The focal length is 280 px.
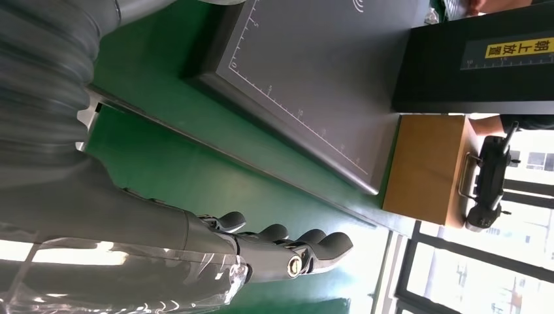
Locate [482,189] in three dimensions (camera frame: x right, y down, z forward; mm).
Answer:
(383, 53, 517)

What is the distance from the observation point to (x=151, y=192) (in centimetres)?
24.3

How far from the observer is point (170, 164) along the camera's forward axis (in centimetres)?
25.0

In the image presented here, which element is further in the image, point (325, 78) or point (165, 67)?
point (325, 78)

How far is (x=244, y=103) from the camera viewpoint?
0.248 meters

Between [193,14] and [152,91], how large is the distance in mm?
74

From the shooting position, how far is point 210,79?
22.2cm

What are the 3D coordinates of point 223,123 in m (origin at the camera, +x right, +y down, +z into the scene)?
(-0.050, -0.036, 0.271)

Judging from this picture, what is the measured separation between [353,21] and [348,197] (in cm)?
26.4

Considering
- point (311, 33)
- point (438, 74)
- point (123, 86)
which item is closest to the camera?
point (123, 86)

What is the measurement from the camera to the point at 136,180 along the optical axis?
9.15 inches

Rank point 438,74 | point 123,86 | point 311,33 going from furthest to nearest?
point 438,74
point 311,33
point 123,86

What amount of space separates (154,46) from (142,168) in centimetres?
9.8

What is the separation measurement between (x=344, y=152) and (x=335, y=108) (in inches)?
2.43

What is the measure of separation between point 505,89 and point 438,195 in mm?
211

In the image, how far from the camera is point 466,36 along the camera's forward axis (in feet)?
1.378

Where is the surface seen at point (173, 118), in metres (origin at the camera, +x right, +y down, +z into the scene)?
(-0.086, -0.035, 0.235)

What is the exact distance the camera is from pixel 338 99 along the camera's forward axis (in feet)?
1.123

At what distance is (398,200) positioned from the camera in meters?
0.550

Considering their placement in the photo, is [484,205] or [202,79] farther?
[484,205]

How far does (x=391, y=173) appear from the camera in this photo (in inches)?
22.51

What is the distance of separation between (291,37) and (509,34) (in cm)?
33.2

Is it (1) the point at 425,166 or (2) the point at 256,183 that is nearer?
(2) the point at 256,183
